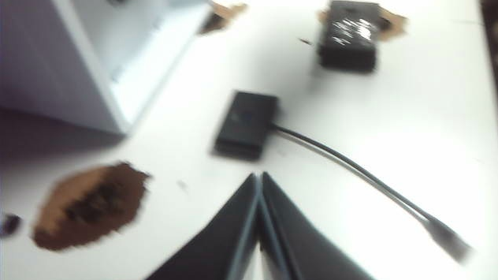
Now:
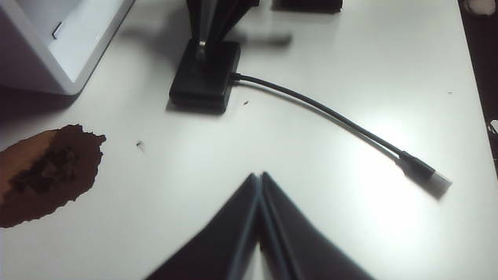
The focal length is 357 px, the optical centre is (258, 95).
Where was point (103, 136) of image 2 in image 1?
[150, 175]
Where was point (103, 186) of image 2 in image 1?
[146, 220]
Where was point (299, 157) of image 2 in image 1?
[328, 211]
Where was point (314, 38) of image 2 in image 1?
[348, 96]
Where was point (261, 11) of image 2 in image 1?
[299, 67]
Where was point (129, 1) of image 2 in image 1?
[181, 51]
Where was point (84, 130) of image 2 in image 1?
[134, 168]
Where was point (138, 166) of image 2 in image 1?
[178, 205]
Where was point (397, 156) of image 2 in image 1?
[425, 219]
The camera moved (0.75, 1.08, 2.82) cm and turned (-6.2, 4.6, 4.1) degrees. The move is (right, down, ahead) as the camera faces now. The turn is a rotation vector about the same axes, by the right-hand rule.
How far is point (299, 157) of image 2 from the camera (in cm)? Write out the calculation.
Same point in image 1: (328, 211)
Lens distortion: small
With the camera's turn undone = (328, 211) rotated by (6.2, -4.6, -4.1) degrees = (304, 164)
Parallax in y = 164 - 157 = 7 px, too small to triangulate
Depth by eye ≈ 29.4 cm
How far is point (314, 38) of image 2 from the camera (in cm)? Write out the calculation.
Same point in image 1: (348, 96)
Lens distortion: small
With the camera's turn undone = (348, 96) rotated by (6.2, -4.6, -4.1) degrees = (317, 52)
Parallax in y = 52 - 38 = 14 px
Pixels from centre = 52 - 95 = -43 px
Depth = (focal length × move down - pixels from centre × move ahead) / parallax = (357 × 1.08 - (-43) × 2.82) / 14 = (385.56 - (-121.26)) / 14 = 506.82 / 14 = 36.2 cm
